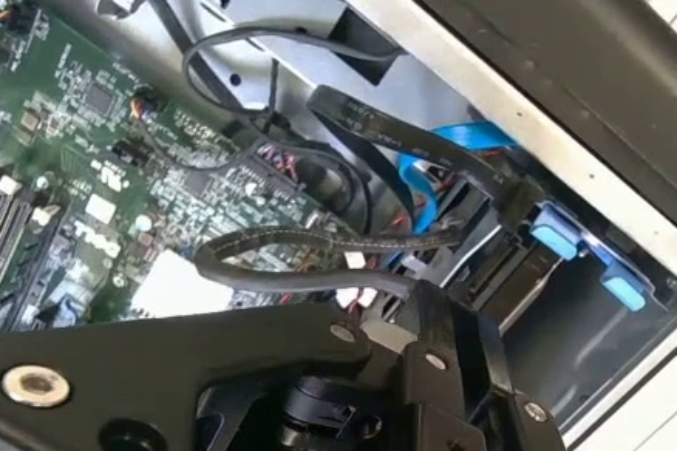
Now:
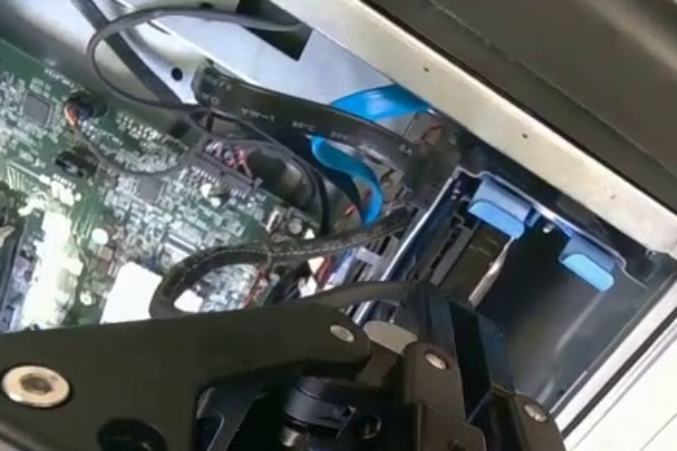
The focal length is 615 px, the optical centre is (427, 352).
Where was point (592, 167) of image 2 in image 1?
[644, 207]
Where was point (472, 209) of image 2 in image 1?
[534, 231]
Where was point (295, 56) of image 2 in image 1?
[375, 82]
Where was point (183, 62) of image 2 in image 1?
[243, 69]
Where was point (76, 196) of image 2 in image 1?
[124, 183]
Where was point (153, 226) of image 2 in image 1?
[195, 218]
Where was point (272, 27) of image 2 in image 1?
[362, 55]
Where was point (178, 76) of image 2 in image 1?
[236, 81]
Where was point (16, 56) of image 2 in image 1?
[86, 48]
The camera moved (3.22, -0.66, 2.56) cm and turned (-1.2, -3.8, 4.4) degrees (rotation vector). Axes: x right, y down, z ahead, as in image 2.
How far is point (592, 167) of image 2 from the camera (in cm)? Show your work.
Match in image 1: (644, 207)
Lens distortion: small
With the camera's turn undone = (644, 207) rotated by (1.2, 3.8, -4.4) degrees = (680, 171)
Disparity in x = 680 − 592 = 88 px
Pixels from centre = 680 − 427 = 253 px
Depth = (focal length × move right − pixels from centre × move ahead) ÷ disparity = (615 × 3.22 − 253 × 2.56) ÷ 88 = (1980.3 − 647.68) ÷ 88 = 1332.62 ÷ 88 = 15.1 cm
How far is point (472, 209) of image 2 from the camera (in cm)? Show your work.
Match in image 1: (534, 231)
Lens distortion: small
With the camera's turn undone = (534, 231) rotated by (1.2, 3.8, -4.4) degrees = (567, 206)
Disparity in x = 567 − 472 = 95 px
Pixels from centre = 567 − 427 = 140 px
Depth = (focal length × move right − pixels from centre × move ahead) ÷ disparity = (615 × 3.22 − 140 × 2.56) ÷ 95 = (1980.3 − 358.4) ÷ 95 = 1621.9 ÷ 95 = 17.1 cm
